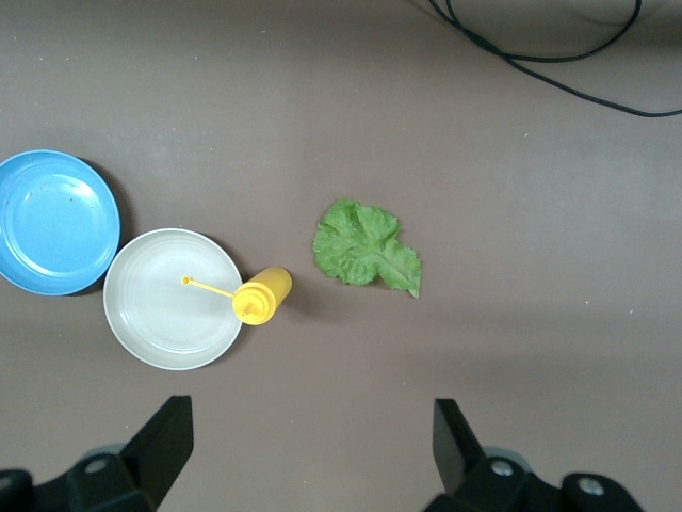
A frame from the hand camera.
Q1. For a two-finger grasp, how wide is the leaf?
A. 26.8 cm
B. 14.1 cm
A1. B

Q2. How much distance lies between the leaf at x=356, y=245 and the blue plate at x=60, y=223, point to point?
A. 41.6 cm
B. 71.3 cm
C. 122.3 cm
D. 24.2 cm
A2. A

